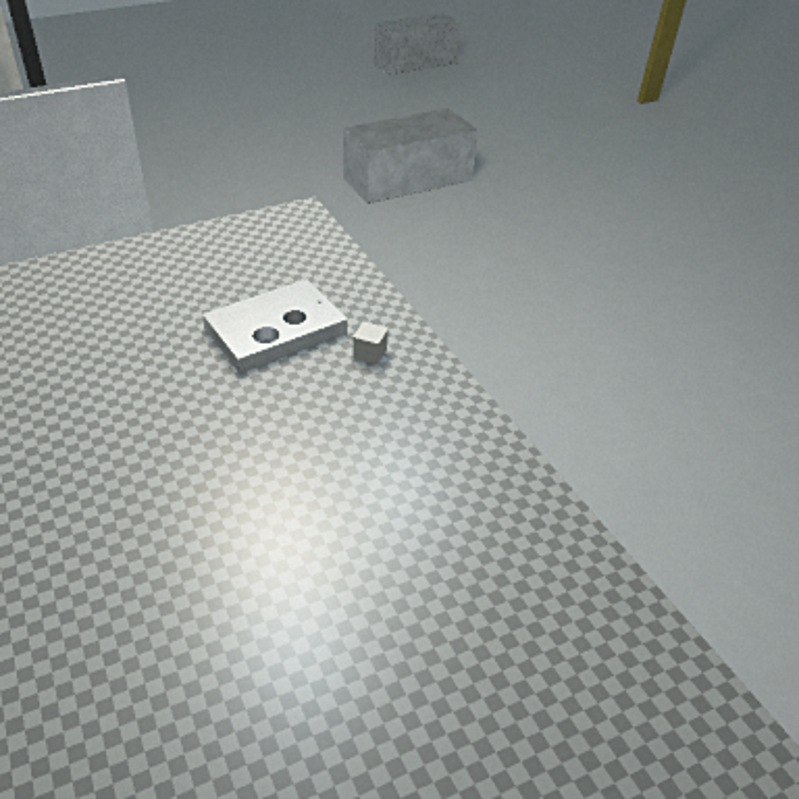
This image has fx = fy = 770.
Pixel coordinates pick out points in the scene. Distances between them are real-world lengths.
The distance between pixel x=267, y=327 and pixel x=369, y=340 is 0.152 meters.
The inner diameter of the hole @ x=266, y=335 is 0.039 meters.
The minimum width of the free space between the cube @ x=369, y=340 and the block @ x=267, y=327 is 0.031 meters.
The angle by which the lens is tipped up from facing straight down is 47 deg.
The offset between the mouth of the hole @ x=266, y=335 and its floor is 0.025 meters.
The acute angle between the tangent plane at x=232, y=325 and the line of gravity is 90 deg.
